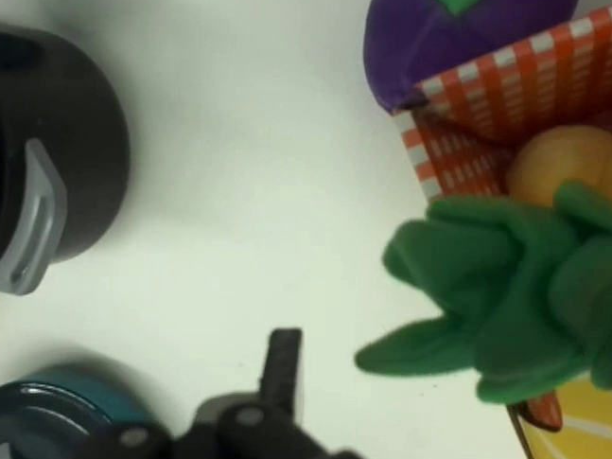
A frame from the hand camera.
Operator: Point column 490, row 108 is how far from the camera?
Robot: approximately 223mm
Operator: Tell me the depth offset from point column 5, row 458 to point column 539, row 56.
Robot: approximately -154mm
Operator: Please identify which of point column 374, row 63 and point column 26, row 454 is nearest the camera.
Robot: point column 374, row 63
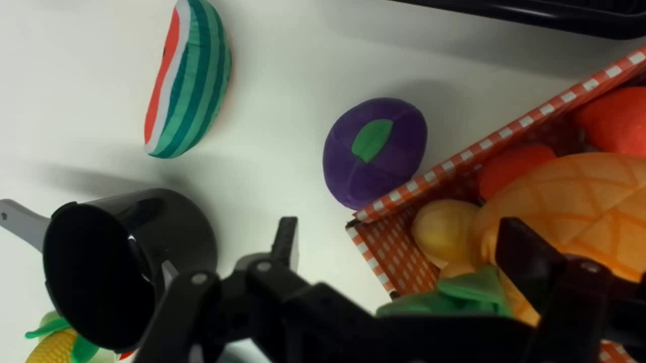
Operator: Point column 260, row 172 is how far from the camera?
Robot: approximately 321mm
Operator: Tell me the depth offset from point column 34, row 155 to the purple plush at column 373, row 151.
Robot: approximately -132mm
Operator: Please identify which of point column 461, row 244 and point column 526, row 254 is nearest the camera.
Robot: point column 526, row 254
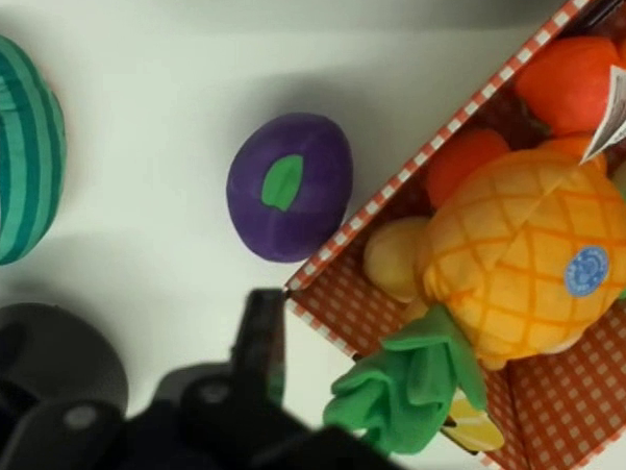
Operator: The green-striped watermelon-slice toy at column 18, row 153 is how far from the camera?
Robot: approximately 409mm
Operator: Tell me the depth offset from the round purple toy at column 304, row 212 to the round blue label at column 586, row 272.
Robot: approximately -74mm
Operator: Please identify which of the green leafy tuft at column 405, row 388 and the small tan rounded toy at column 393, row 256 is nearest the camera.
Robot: the green leafy tuft
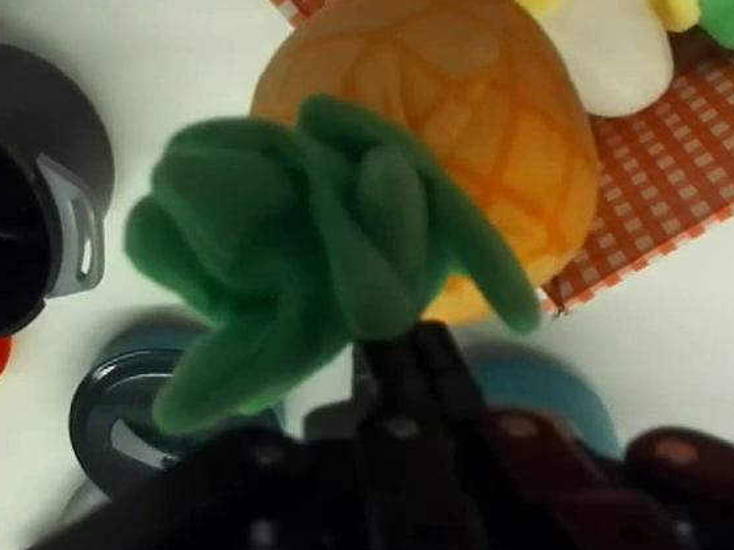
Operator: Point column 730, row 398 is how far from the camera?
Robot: approximately 507mm
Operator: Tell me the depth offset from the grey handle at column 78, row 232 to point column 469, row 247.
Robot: approximately -212mm
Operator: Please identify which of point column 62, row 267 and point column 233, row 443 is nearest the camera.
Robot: point column 233, row 443
